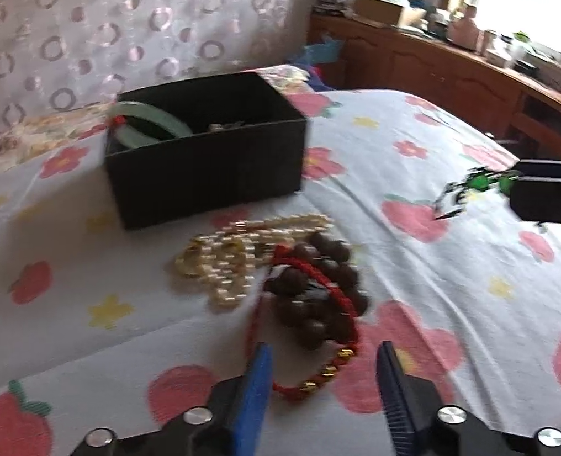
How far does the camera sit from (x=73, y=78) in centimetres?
156.1

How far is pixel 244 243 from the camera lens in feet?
0.625

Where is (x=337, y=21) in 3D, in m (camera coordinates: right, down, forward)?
(0.298, -1.267, 1.769)

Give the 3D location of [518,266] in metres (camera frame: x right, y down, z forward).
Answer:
(0.163, 0.023, 0.191)

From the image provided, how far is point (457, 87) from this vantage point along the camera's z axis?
1.232m

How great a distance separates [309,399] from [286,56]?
2.289 metres

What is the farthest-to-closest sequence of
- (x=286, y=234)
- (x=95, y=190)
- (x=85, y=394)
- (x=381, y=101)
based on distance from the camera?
(x=381, y=101) → (x=95, y=190) → (x=286, y=234) → (x=85, y=394)

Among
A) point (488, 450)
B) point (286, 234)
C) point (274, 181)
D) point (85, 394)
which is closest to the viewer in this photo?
point (488, 450)

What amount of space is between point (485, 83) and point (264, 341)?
1407 millimetres

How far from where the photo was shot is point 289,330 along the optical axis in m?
0.157

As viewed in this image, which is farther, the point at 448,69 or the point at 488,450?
the point at 448,69

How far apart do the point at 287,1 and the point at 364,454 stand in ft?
7.609

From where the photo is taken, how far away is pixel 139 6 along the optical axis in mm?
1502

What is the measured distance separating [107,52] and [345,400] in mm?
2093

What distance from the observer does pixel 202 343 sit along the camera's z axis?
0.150m

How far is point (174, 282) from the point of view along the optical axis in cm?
17.8

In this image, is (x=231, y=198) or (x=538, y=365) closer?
(x=538, y=365)

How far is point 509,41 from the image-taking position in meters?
1.203

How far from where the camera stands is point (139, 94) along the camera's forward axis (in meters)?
0.263

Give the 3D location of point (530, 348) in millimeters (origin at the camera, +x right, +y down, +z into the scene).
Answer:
(139, 65, 143)

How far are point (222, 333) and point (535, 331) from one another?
17.7cm

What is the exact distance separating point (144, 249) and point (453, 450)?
191mm

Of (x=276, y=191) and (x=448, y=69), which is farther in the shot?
(x=448, y=69)
